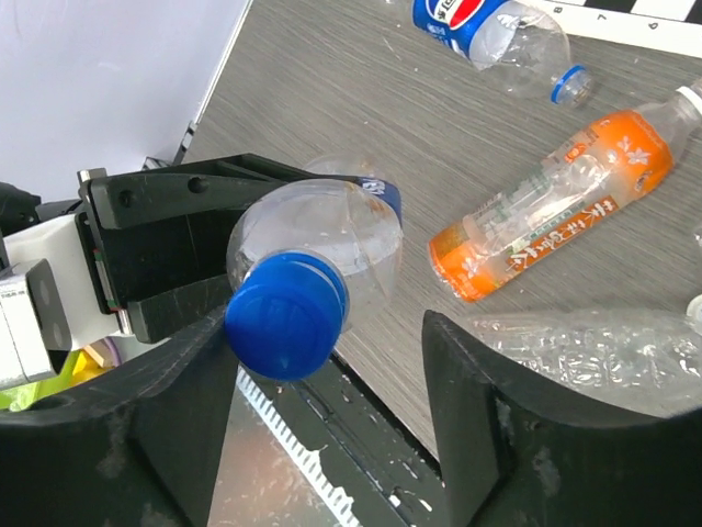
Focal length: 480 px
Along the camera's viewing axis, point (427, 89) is 46 centimeters out.
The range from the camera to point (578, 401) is 8 centimeters.
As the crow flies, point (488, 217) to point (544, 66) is 12 centimeters.
